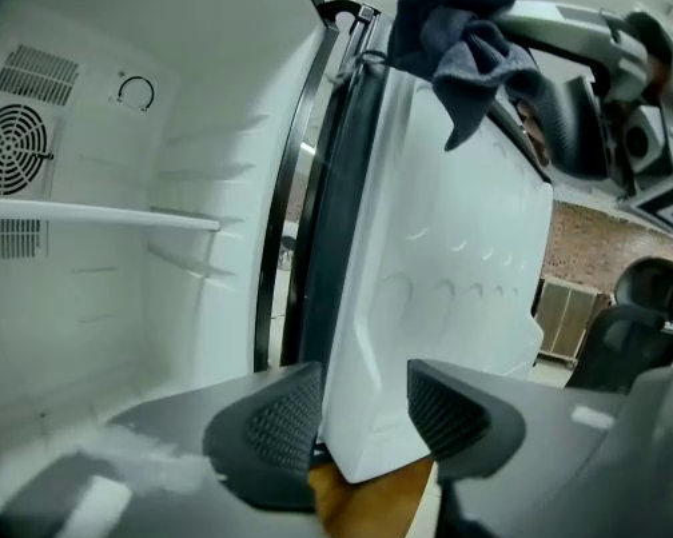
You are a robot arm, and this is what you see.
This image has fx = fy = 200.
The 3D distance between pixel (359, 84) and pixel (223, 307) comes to 0.19 m.
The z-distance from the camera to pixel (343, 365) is 0.14 m.
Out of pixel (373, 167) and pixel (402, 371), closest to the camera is pixel (373, 167).
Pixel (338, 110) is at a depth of 0.11 m.
